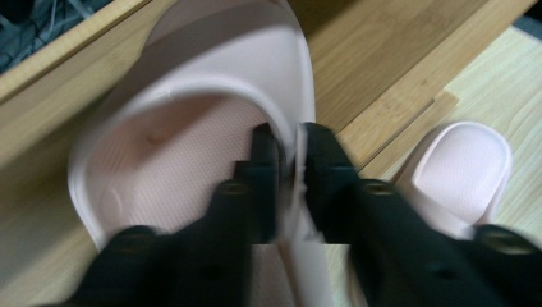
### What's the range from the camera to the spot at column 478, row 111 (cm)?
roughly 34.9 centimeters

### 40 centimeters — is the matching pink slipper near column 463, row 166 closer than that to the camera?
yes

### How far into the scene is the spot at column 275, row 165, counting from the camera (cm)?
roughly 8.7 centimeters

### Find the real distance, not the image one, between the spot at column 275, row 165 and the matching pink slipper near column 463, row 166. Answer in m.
roughly 0.292 meters

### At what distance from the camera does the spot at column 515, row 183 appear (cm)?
roughly 31.1 centimeters

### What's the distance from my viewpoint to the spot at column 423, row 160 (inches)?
roughly 12.2 inches

